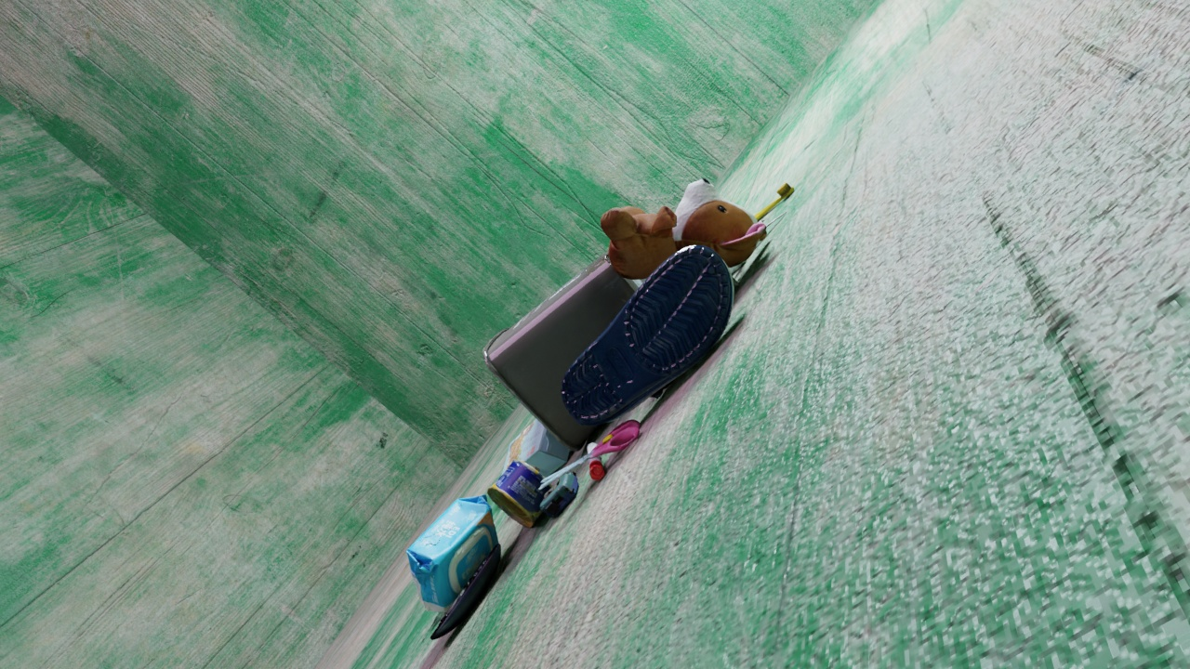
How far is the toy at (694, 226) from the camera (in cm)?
106.7
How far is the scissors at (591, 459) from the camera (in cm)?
92.9
